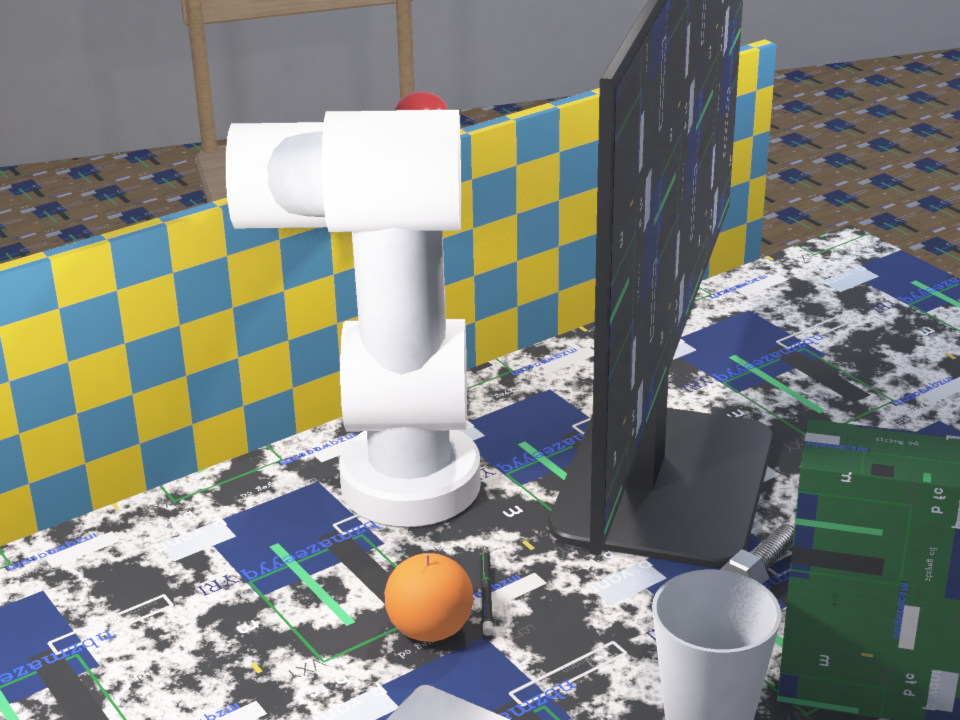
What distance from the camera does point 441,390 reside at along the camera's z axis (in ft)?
4.55

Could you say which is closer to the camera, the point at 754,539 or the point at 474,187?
the point at 754,539

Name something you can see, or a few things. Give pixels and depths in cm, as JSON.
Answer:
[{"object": "cup", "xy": [718, 625], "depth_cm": 123.3}, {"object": "monitor", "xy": [653, 297], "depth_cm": 125.7}]

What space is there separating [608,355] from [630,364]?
0.09m

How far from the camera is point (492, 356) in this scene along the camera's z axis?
1892 millimetres

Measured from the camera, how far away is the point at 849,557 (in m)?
1.17

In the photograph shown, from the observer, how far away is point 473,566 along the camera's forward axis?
4.576 feet

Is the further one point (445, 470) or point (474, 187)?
point (474, 187)

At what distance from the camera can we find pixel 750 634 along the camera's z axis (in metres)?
1.22

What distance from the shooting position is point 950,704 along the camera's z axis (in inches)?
47.63

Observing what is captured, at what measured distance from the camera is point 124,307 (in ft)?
5.19

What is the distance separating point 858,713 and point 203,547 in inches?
21.95

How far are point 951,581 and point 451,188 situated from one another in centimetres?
46.1

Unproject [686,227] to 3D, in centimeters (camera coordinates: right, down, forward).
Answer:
(17.0, -10.9, 137.9)

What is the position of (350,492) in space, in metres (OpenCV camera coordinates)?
(-0.112, 0.115, 1.451)

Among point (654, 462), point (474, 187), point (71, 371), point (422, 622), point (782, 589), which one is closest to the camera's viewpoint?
point (422, 622)

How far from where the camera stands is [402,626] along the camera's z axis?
129.1 cm

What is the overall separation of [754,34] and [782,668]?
3.54m
